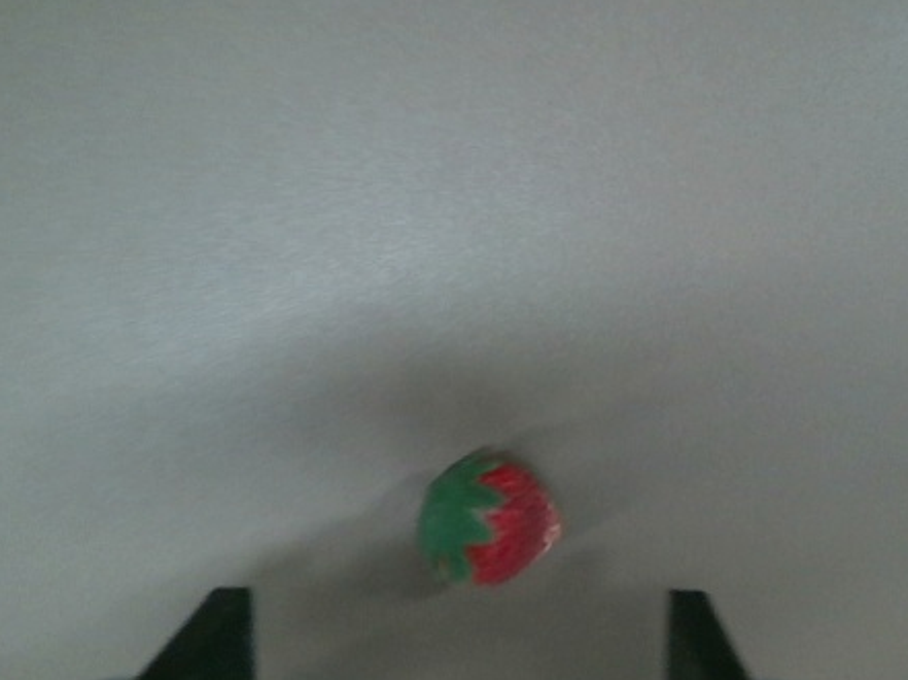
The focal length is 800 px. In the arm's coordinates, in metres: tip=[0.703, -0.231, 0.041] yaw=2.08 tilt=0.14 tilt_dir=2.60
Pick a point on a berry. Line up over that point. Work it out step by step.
Berry: pixel (491, 518)
Where the gripper would land: (454, 571)
Gap right in the image ≈ 0.009 m
Gap up in the image ≈ 0.013 m
Image right, in the arm's axes = (cos(yaw), sin(yaw)) = (cos(2.08), sin(2.08)) = (-0.487, 0.873)
Image up, in the arm's axes = (-sin(yaw), cos(yaw)) = (-0.873, -0.487)
Move = gap right × image right + gap up × image up = 0.009 × (-0.487, 0.873) + 0.013 × (-0.873, -0.487) = (-0.016, 0.002) m
Target = tip + move = (0.703, -0.231) + (-0.016, 0.002) = (0.687, -0.229) m
Distance to move = √((-0.016)² + 0.002²) = 0.016 m
Lined up already (within 0.02 m)? 0.016 < 0.02, so yes
